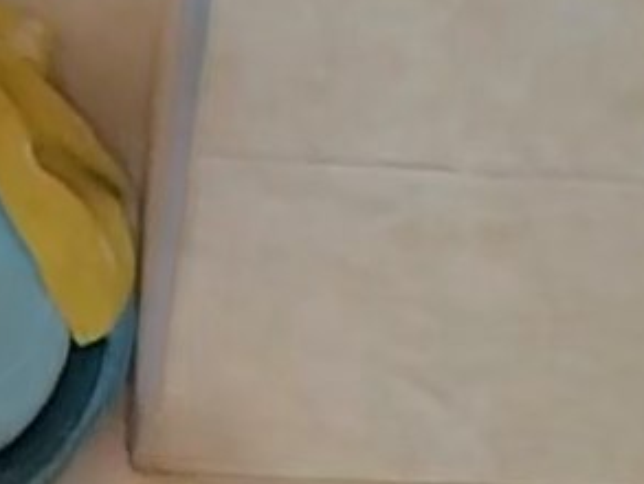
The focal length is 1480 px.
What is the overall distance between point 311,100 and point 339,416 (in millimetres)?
261

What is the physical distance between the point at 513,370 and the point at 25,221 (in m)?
0.338

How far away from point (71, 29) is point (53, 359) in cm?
23.6

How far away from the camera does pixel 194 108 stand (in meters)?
0.869

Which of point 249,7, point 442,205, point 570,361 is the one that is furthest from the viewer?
point 570,361

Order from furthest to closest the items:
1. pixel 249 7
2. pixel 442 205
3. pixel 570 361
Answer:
pixel 570 361 > pixel 442 205 > pixel 249 7

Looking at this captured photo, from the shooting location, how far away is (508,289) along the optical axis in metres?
0.956

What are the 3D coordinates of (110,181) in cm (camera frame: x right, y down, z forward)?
(-14.7, -4.2, 102.4)

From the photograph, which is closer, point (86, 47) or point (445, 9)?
point (445, 9)

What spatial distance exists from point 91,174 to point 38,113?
56 mm

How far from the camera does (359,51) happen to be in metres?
0.845

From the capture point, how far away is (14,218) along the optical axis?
0.956 meters

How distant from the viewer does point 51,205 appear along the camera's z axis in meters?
0.980

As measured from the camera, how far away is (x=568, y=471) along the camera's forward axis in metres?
1.052

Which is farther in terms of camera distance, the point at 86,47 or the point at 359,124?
the point at 86,47

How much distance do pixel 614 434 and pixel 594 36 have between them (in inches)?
12.37

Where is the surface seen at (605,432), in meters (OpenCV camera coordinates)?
(0.191, 0.129, 1.033)

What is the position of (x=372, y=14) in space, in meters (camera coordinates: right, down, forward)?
(0.028, -0.126, 0.831)

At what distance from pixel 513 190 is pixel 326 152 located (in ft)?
0.375

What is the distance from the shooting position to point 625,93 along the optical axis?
0.864 meters

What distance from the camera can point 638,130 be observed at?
2.884ft

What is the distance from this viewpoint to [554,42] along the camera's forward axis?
0.846 meters
